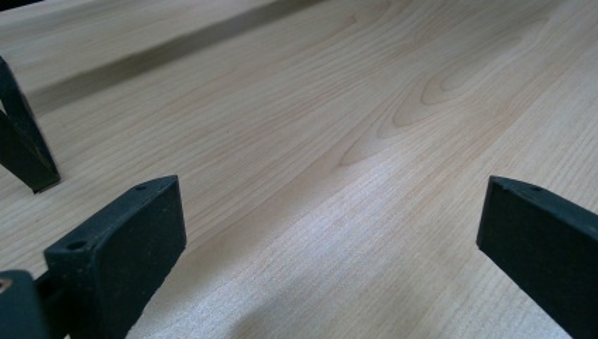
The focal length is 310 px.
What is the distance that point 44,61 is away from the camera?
268 mm

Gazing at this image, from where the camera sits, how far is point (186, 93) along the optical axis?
0.718 feet

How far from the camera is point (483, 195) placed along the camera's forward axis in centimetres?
14.3

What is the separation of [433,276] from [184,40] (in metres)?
0.28

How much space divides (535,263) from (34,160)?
20.6cm

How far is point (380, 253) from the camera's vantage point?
0.13 meters

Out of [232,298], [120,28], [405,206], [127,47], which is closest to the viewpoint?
[232,298]

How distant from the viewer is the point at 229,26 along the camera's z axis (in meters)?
0.29

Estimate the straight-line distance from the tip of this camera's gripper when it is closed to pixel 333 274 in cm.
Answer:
3.6

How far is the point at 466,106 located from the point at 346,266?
13.1 cm

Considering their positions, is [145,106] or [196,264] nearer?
[196,264]

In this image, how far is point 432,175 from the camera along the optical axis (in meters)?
0.15

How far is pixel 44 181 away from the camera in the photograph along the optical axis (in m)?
0.16

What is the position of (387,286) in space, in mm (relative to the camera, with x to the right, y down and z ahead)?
(34, 45, 117)

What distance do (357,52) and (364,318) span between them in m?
0.20

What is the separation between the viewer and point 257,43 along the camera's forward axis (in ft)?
0.87

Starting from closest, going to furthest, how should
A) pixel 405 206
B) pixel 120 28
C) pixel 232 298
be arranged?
pixel 232 298 < pixel 405 206 < pixel 120 28

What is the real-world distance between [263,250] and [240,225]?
0.02 metres

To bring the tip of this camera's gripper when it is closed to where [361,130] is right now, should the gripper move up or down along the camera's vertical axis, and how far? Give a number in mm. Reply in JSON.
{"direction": "up", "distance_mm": 30}

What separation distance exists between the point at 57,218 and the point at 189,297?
0.283 feet

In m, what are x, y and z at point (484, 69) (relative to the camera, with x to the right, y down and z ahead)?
(0.130, -0.070, 0.214)

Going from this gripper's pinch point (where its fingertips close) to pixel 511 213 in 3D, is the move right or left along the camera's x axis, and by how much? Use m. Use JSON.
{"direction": "right", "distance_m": 0.044}

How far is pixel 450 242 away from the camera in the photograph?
12.8 cm

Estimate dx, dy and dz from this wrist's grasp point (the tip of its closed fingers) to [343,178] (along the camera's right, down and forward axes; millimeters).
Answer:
(13, -3, 42)

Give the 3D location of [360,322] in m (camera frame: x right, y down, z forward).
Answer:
(0.022, 0.055, 0.109)

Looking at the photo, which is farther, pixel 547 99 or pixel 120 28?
pixel 120 28

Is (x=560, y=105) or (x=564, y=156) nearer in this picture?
(x=564, y=156)
